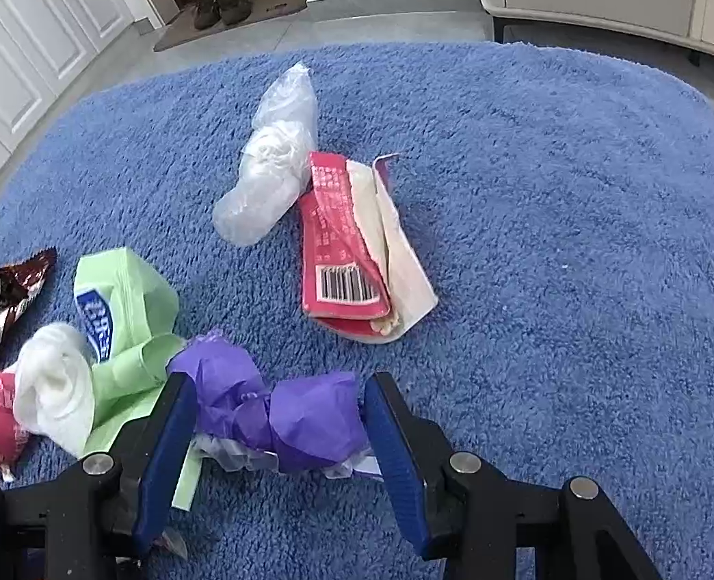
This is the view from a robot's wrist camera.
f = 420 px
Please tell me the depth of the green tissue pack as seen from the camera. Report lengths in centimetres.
13.4 cm

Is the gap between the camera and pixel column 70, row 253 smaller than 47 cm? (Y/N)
Y

